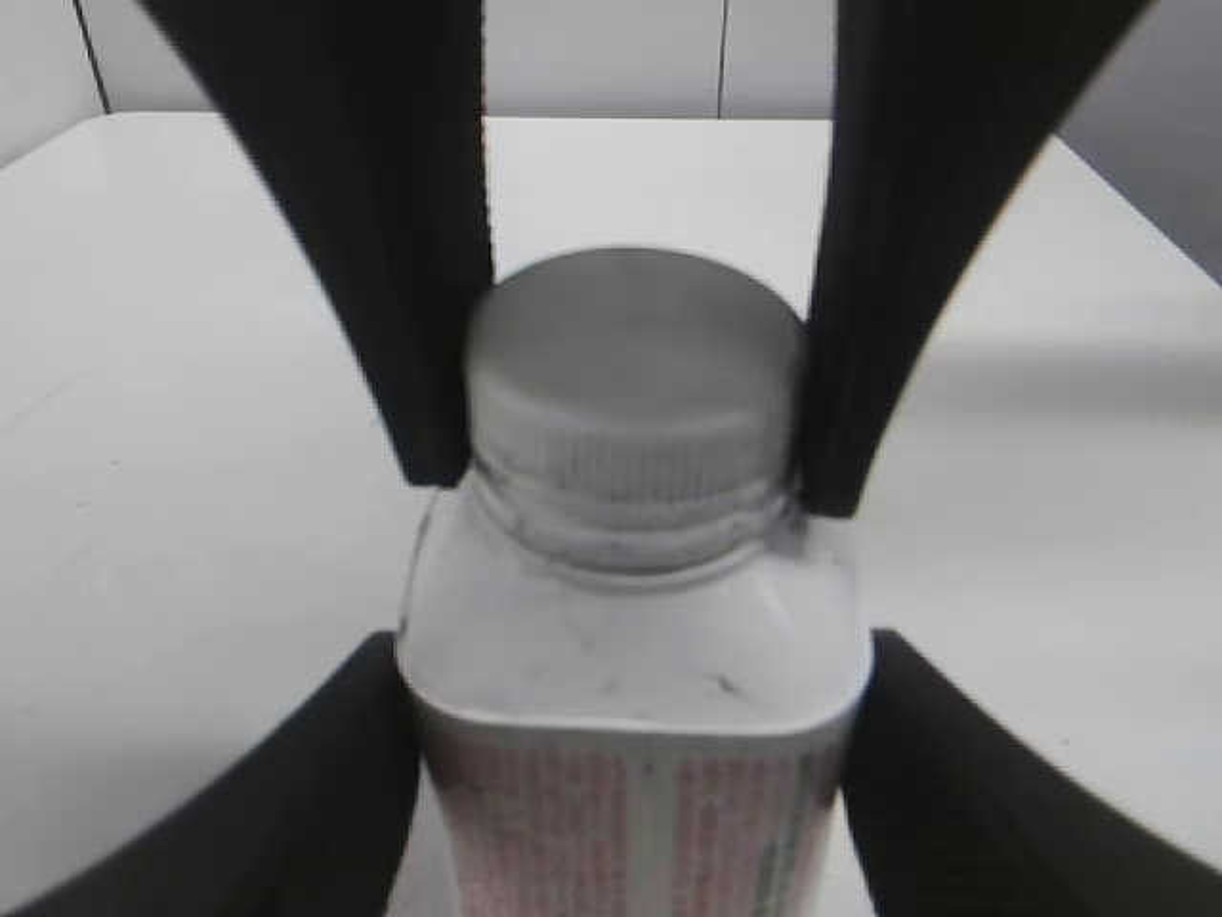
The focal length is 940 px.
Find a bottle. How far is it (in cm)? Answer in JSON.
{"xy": [634, 640], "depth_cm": 9.6}
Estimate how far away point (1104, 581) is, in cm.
25.0
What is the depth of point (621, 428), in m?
0.086
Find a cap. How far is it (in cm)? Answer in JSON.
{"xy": [634, 371], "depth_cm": 8.9}
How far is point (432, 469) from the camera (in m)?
0.097
